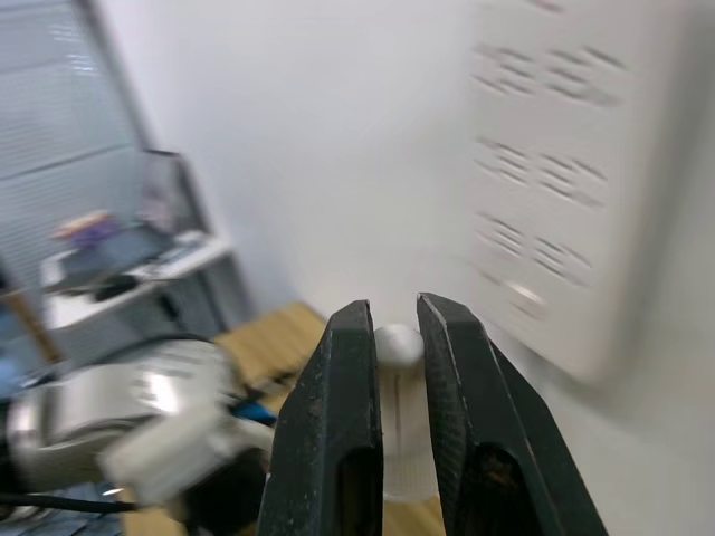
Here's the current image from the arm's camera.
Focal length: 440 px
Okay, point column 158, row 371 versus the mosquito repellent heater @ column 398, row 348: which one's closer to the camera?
The mosquito repellent heater @ column 398, row 348.
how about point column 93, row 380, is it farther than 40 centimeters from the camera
Nope.
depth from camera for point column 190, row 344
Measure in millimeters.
Around 272 millimeters.
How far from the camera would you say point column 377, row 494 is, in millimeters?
Around 61 millimeters.
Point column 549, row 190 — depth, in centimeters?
Around 18.6 centimeters.
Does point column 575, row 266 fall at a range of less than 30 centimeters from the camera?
Yep.
